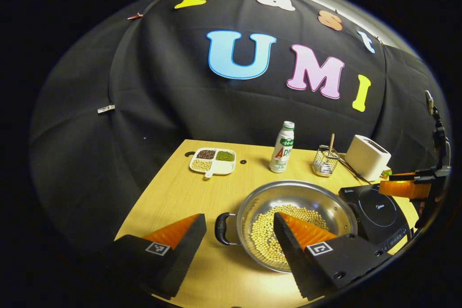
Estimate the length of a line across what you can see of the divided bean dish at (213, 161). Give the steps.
Real size ≈ 16.6 cm
Edges: (189, 162), (235, 162)
Size in the image = 235 - 189 = 46 px
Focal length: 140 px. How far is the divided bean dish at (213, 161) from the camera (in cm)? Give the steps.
Depth = focal length × real size / size in the image = 140 × 16.6 / 46 = 50.5 cm
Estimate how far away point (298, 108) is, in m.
0.685
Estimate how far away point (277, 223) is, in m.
0.128
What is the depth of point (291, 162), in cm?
58.0
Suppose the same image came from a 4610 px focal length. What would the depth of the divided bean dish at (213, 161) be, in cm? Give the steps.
Depth = focal length × real size / size in the image = 4610 × 16.6 / 46 = 1663.6 cm
